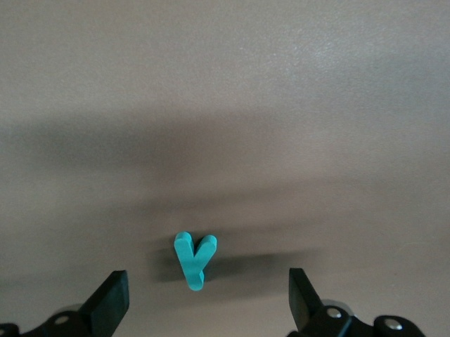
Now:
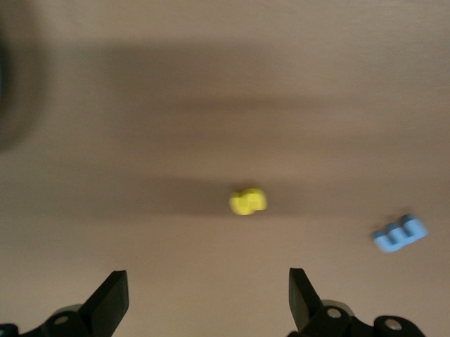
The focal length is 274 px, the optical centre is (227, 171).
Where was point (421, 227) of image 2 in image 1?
out of view
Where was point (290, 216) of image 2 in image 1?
out of view
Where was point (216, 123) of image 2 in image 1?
[177, 321]
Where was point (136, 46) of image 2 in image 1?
[74, 263]
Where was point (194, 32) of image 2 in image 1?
[135, 242]
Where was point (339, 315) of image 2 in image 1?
on the gripper
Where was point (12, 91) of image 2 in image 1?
out of view
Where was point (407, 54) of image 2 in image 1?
[364, 225]
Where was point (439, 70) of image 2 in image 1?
[400, 233]
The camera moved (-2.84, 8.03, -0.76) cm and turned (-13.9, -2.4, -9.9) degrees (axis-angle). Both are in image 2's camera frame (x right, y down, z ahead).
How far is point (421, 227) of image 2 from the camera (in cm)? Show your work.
Match in image 1: out of view, so can't triangulate
Depth ≈ 22.7 cm
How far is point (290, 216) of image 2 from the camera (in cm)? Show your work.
Match in image 1: out of view, so can't triangulate
Depth ≈ 23.4 cm
